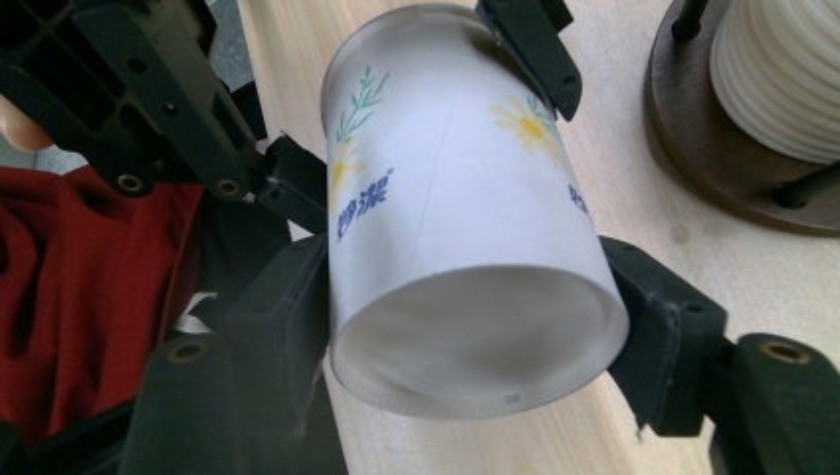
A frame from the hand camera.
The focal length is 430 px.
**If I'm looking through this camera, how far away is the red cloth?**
Roughly 25.0 centimeters from the viewpoint.

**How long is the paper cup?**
Probably 8.7 centimeters.

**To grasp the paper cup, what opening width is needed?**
Approximately 4.3 centimeters.

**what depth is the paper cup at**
6.6 centimeters from the camera.

